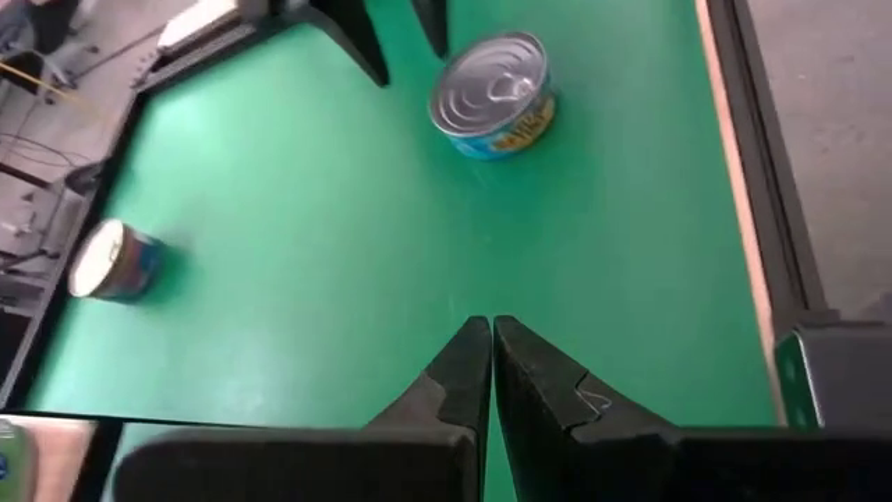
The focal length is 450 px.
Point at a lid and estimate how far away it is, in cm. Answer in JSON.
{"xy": [101, 248], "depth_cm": 46.3}
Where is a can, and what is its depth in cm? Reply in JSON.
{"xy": [494, 95], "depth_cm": 29.4}
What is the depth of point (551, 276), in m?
0.258
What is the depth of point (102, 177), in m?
0.608
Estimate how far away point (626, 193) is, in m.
0.255
